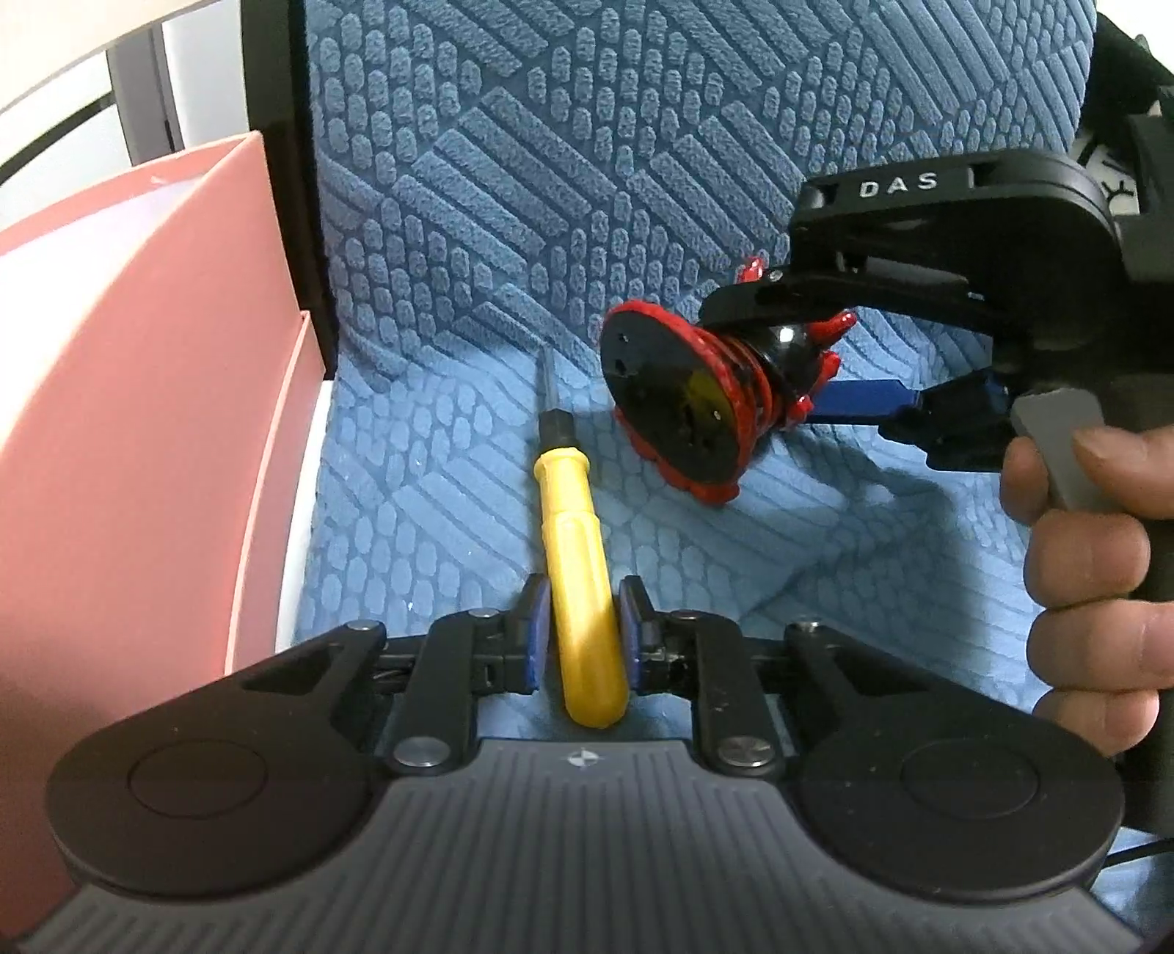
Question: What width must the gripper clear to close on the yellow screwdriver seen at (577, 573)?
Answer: about 1.8 centimeters

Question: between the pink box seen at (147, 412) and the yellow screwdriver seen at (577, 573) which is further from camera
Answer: the yellow screwdriver

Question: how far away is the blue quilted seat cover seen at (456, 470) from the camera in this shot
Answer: about 20.4 centimeters

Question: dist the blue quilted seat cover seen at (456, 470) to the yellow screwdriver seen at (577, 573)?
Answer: about 7.2 centimeters

